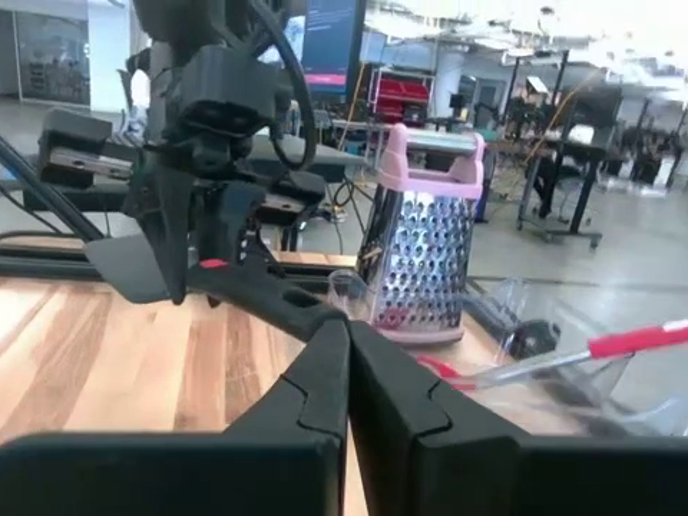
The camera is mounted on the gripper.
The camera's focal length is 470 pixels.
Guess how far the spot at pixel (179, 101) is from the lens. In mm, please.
I'd estimate 261 millimetres.
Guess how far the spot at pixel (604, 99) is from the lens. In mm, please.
I'd estimate 4557 millimetres.
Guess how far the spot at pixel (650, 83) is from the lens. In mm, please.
I'd estimate 4818 millimetres.
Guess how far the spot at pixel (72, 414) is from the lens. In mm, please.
I'd estimate 373 millimetres.
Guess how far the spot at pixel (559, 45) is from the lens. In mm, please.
I'd estimate 4603 millimetres.
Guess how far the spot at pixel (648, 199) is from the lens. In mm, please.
I'd estimate 5443 millimetres.
